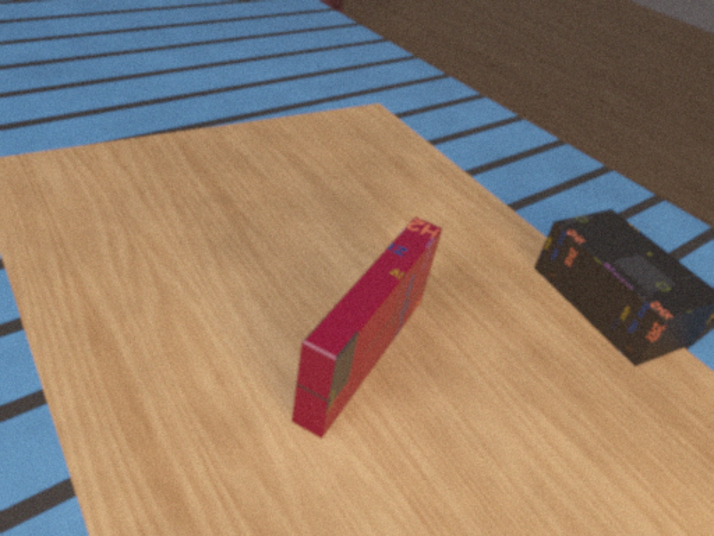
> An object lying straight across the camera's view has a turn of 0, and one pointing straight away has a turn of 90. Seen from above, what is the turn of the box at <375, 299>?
62 degrees.
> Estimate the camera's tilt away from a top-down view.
51 degrees.
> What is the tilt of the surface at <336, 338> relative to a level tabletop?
0 degrees.
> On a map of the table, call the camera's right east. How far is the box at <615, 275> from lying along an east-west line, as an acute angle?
63 degrees.
